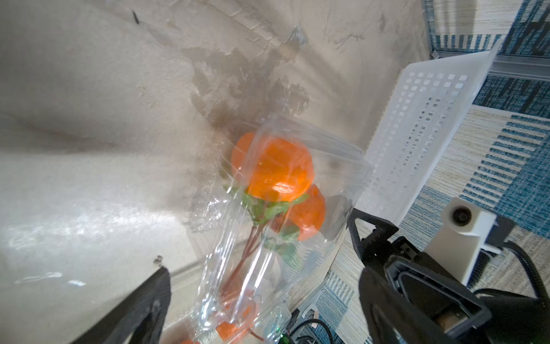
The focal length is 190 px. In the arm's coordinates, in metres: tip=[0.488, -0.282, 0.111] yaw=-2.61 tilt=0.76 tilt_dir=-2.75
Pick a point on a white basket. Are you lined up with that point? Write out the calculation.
White basket: at (438, 86)
Spot straight below the gripper: (189, 191)
Offset right in the picture ≈ 0.379 m
Offset up in the picture ≈ 0.032 m
Picture right, in the arm's axes = (cos(yaw), sin(yaw)) = (cos(-2.61), sin(-2.61)) = (-0.862, -0.507)
Picture up, in the arm's axes = (-sin(yaw), cos(yaw)) = (0.507, -0.862)
Move = offset right * picture right + offset up * picture up = 0.379 * (-0.862, -0.507) + 0.032 * (0.507, -0.862) = (-0.310, -0.220) m
New position = tip + move = (0.488, -0.282) + (-0.310, -0.220) = (0.178, -0.502) m
Distance to move = sqrt((-0.310)^2 + (-0.220)^2) = 0.380 m
Lined up (within 0.02 m)? 0.380 >= 0.02, so no
